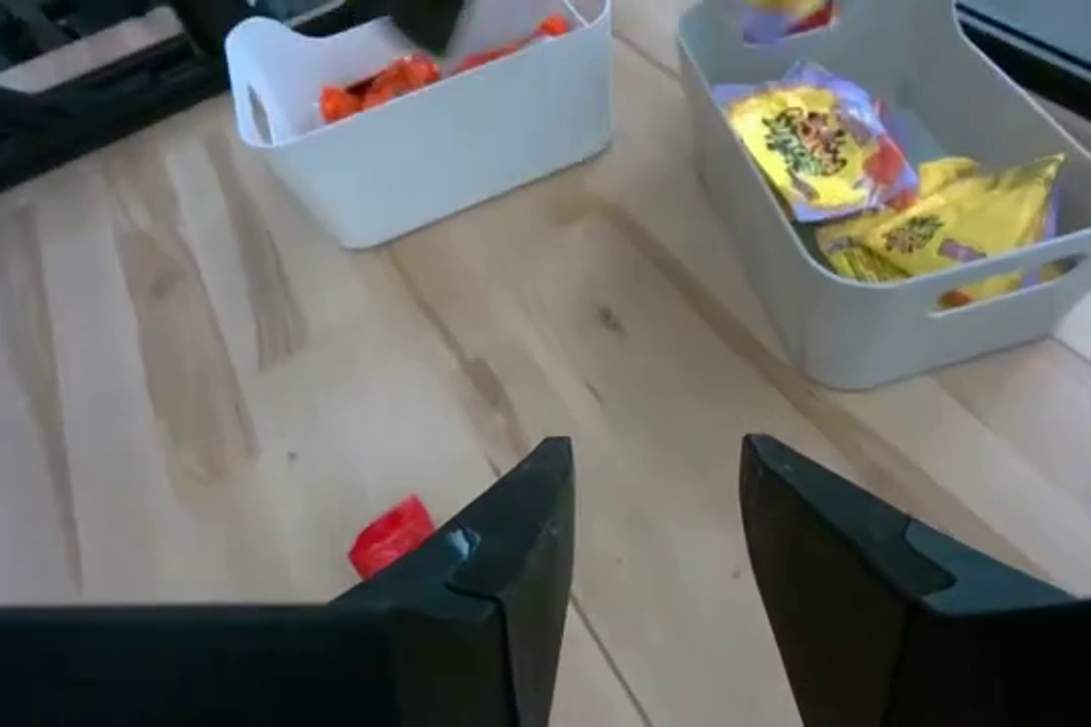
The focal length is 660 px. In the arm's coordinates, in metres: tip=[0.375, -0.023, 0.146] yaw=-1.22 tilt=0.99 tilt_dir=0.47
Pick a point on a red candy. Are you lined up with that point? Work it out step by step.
Red candy: pixel (392, 536)
Spot straight below the gripper: (721, 661)
Offset right in the picture: about -0.121 m
Offset up in the picture: about 0.045 m
Picture right, in the arm's axes = (cos(yaw), sin(yaw)) = (cos(-1.22), sin(-1.22)) = (0.344, -0.939)
Picture up, in the arm's axes = (-sin(yaw), cos(yaw)) = (0.939, 0.344)
Move = offset right * picture right + offset up * picture up = -0.121 * (0.344, -0.939) + 0.045 * (0.939, 0.344) = (0.001, 0.129) m
Target = tip + move = (0.375, -0.023) + (0.001, 0.129) = (0.376, 0.106) m
Distance to move = sqrt(0.001^2 + 0.129^2) = 0.129 m
Lined up (within 0.02 m)? 0.129 >= 0.02, so no
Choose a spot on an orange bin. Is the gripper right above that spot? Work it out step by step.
Orange bin: pixel (435, 101)
Spot straight below the gripper: (721, 661)
Offset right in the picture: about -0.109 m
Offset up in the picture: about 0.236 m
Picture right, in the arm's axes = (cos(yaw), sin(yaw)) = (cos(-1.22), sin(-1.22)) = (0.344, -0.939)
Picture up, in the arm's axes = (-sin(yaw), cos(yaw)) = (0.939, 0.344)
Move = offset right * picture right + offset up * picture up = -0.109 * (0.344, -0.939) + 0.236 * (0.939, 0.344) = (0.184, 0.184) m
Target = tip + move = (0.375, -0.023) + (0.184, 0.184) = (0.559, 0.161) m
Distance to move = sqrt(0.184^2 + 0.184^2) = 0.260 m
Lined up (within 0.02 m)? 0.260 >= 0.02, so no
